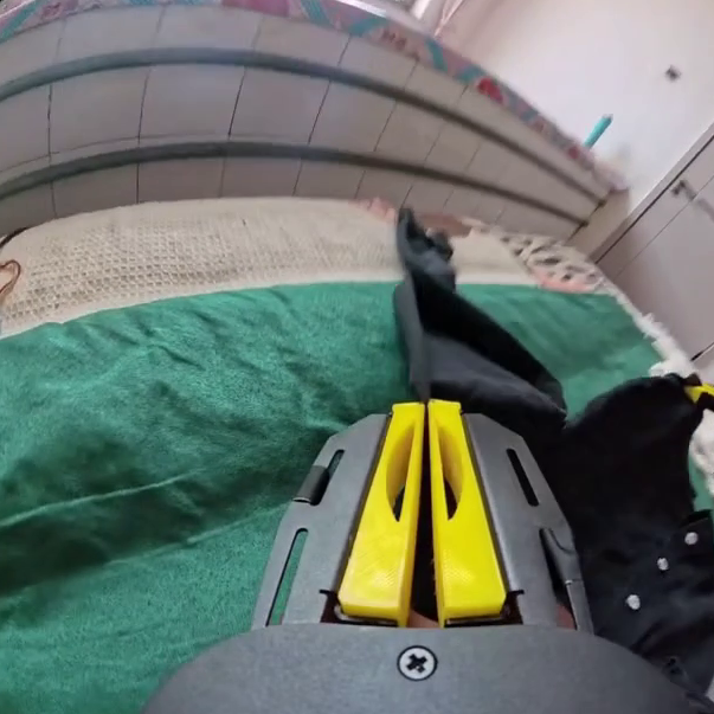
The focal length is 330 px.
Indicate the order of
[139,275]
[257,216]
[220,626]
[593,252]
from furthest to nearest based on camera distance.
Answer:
[593,252] > [257,216] > [139,275] > [220,626]

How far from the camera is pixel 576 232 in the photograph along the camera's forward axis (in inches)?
94.45

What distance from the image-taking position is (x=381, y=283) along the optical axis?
0.498 meters

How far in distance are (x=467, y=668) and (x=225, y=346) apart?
0.346 meters

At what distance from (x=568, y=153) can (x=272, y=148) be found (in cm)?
165.0

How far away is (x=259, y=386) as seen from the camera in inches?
12.98

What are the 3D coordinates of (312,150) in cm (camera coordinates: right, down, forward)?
(-17.9, -70.3, 105.7)

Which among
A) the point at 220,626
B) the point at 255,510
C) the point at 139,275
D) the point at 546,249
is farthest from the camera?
the point at 546,249

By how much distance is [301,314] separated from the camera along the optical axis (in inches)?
15.65

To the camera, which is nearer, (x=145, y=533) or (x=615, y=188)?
(x=145, y=533)

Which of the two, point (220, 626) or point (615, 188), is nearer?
point (220, 626)

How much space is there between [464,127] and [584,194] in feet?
4.838

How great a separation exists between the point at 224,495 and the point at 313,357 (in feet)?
0.552

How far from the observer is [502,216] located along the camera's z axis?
1.830 meters

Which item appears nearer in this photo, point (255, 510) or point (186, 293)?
point (255, 510)

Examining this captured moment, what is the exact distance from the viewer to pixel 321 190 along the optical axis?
120.6 cm

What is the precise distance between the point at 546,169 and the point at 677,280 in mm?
1429

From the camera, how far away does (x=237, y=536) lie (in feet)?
0.831

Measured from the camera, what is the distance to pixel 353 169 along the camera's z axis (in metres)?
1.190

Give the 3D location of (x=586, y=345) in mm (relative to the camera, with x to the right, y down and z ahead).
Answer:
(521, -44, 652)

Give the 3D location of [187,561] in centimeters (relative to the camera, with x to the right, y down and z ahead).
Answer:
(-14.8, 15.8, 22.8)

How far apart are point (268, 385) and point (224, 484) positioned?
105mm

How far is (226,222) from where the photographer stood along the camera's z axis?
515 mm
